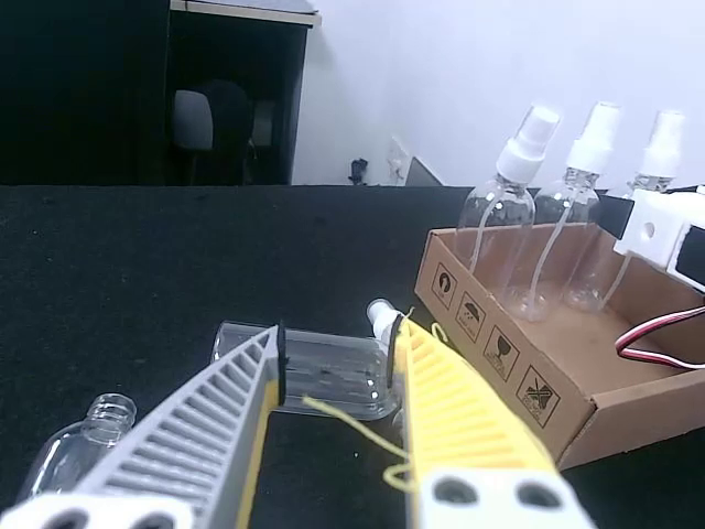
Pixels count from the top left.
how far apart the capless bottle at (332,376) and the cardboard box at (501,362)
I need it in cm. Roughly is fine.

around 10 cm

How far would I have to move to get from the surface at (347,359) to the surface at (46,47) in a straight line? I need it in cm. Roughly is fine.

around 65 cm

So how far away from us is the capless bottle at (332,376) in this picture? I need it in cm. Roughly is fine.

around 29 cm

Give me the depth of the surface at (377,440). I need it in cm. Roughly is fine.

around 25 cm

